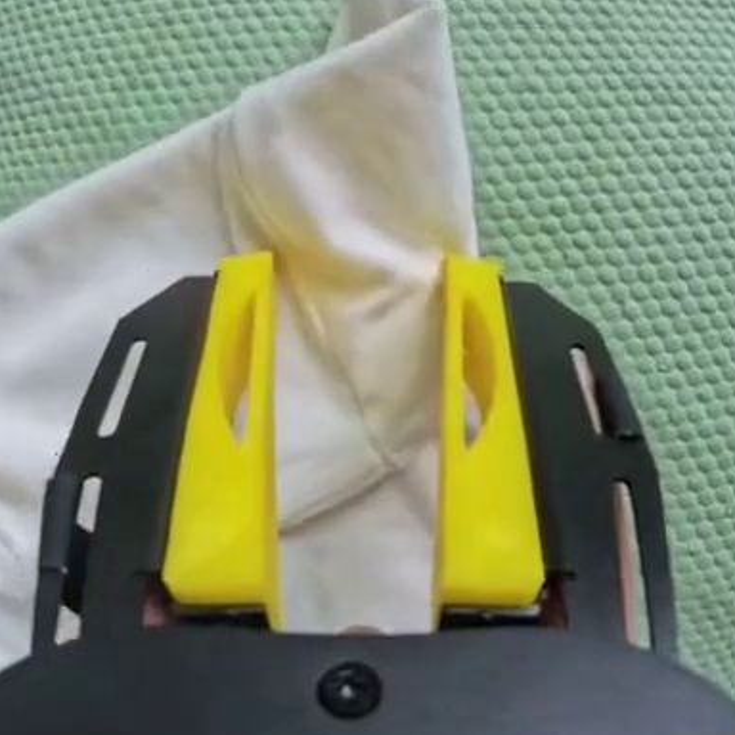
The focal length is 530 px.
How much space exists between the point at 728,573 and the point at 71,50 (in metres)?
0.314

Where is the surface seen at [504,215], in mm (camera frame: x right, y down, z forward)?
(44, -47, 161)

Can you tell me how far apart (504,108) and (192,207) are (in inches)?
4.19

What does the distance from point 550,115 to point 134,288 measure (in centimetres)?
14.7

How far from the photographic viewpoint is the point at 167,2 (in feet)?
0.518

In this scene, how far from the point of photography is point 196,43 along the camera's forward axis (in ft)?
0.524

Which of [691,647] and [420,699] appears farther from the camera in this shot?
[691,647]

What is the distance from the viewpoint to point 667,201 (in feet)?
0.512

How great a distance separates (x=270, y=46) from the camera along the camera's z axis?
0.158 m

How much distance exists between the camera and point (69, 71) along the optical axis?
0.535ft

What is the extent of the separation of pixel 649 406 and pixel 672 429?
12 mm

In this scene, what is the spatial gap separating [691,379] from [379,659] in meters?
0.154

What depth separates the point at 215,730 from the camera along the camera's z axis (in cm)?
4.7

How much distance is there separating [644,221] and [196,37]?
168 mm

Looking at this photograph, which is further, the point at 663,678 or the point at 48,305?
the point at 48,305

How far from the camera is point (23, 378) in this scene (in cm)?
16.4

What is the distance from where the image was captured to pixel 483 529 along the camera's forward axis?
7.1 centimetres

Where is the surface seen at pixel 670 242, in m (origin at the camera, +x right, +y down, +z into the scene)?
(0.101, -0.039, 0.157)

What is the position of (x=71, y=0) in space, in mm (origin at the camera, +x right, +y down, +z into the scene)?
(-119, -140, 158)

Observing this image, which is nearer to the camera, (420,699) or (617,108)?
(420,699)

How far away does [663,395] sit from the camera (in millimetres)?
162
